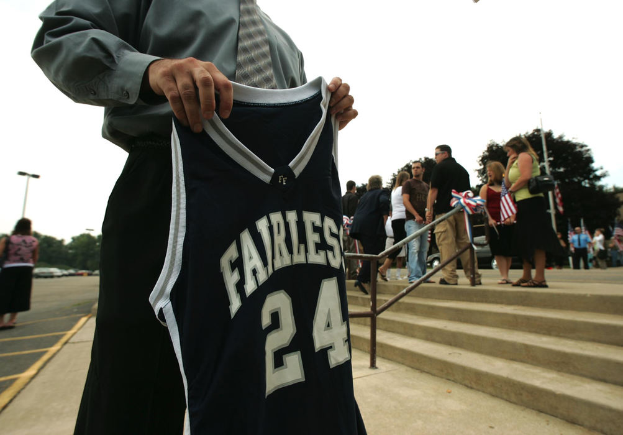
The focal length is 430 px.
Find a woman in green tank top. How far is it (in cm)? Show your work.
Pixel: (529, 213)
Opposite edges: (517, 136), (540, 286)
Apparent size = sqrt((540 - 517)**2 + (286 - 136)**2) = 152 px
Actual size ~ 166.3 cm
Distance from the camera = focal length * actual size / apparent size = 430 * 166.3 / 152 = 470.5 cm
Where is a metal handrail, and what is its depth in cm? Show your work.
Pixel: (412, 285)
Opposite edges: (350, 317), (470, 222)
Apparent size = sqrt((470 - 350)**2 + (317 - 222)**2) = 153 px
Actual size ~ 146.5 cm
Distance from the camera = focal length * actual size / apparent size = 430 * 146.5 / 153 = 411.7 cm
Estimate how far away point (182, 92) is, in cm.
146.0
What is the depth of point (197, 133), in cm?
153.4
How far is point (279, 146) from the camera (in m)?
1.640
